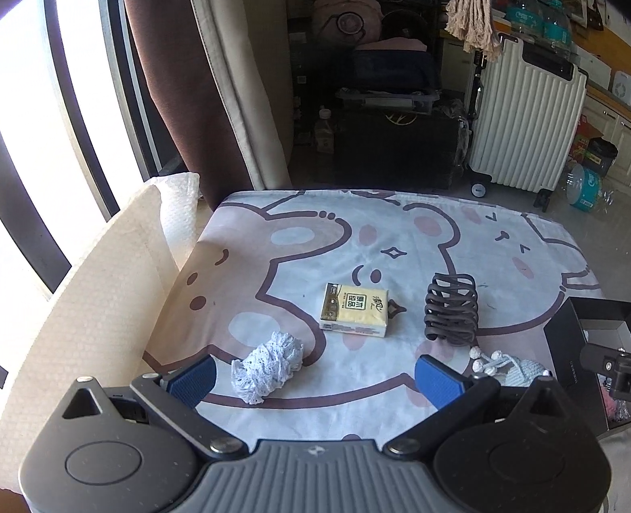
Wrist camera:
Is the point at x=403, y=225 further back in the scene than the cream cushion at x=94, y=299? (Y/N) -> Y.
How far does the bear-print cloth at x=397, y=251 lie from the point of view of this shot? -> 42.9 centimeters.
Give the 3D distance separating the bear-print cloth at x=397, y=251 and the yellow tissue pack at x=353, y=310. -> 14.5 centimeters.
Find the depth of the point at x=315, y=225. -> 47.7 centimeters.
Report the depth value at the yellow tissue pack at x=353, y=310. -> 32.6 centimeters.
